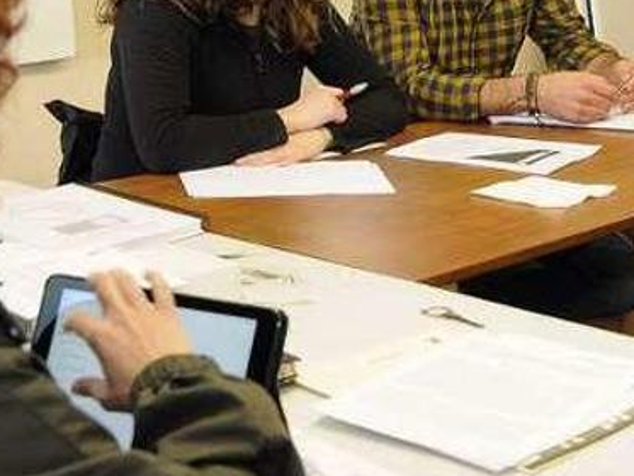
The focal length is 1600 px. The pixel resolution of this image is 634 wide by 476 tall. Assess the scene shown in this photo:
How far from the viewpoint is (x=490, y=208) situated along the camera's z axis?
243 centimetres

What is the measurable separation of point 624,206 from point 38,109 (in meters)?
1.87

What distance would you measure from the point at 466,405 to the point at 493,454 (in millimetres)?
121

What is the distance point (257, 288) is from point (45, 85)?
200 centimetres

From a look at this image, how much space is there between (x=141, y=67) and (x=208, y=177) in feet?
0.76

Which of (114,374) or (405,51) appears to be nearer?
(114,374)

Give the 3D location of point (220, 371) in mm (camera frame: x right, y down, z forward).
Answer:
(-71, 98, 1192)

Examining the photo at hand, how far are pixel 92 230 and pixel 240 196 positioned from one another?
12.2 inches

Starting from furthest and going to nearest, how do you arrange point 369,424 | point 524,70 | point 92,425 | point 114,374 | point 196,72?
point 524,70 → point 196,72 → point 369,424 → point 114,374 → point 92,425

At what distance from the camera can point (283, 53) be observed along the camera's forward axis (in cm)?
289

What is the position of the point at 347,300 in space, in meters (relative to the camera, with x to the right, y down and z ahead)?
(0.04, 0.08, 1.98)

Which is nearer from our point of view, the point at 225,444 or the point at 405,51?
the point at 225,444

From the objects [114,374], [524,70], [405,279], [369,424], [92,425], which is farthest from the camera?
[524,70]

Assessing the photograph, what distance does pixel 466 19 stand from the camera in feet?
10.8

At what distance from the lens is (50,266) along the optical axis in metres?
2.10

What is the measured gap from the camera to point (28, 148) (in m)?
3.87

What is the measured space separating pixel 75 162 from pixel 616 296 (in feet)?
3.55

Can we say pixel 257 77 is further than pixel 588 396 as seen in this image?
Yes

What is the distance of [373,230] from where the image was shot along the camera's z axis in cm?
231

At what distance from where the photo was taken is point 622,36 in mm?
4837

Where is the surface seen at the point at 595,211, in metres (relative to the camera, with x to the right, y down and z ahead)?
(0.42, -0.04, 2.40)

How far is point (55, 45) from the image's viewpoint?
387 cm

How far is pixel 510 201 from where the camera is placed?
97.1 inches
